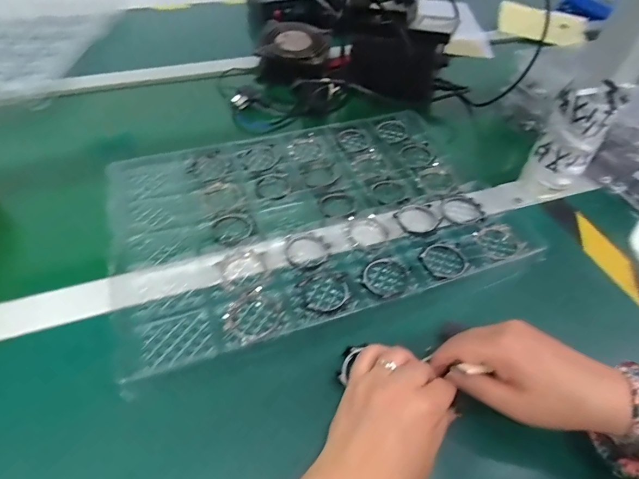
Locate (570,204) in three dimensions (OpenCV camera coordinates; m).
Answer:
(0.330, -0.046, 0.505)

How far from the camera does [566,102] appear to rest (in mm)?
434

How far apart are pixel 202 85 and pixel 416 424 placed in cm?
64.4

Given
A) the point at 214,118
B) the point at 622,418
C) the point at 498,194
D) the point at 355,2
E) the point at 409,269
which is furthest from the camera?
the point at 214,118

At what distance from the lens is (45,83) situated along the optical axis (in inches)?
24.18

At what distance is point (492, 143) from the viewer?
2.217ft

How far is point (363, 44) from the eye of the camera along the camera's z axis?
0.645 m

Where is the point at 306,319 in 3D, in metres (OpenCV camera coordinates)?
(-0.013, 0.076, 0.365)

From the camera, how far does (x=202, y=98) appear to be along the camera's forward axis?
2.291ft

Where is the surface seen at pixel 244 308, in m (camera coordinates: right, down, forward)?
(-0.072, 0.066, 0.368)

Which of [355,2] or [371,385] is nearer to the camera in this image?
[371,385]

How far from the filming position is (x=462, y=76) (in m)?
0.668

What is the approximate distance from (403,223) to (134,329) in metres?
0.303

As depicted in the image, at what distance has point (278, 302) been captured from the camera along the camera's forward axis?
375 mm

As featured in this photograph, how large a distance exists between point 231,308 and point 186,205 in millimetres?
168

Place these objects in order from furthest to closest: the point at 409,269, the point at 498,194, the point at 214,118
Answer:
the point at 214,118 → the point at 498,194 → the point at 409,269

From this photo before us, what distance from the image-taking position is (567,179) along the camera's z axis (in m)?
0.479

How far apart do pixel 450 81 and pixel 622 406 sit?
55.9 cm

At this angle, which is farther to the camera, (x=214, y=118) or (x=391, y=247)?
(x=214, y=118)

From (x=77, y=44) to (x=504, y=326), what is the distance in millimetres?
792

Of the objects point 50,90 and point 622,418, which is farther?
point 50,90

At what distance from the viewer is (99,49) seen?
3.564 ft

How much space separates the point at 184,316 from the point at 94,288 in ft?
0.310
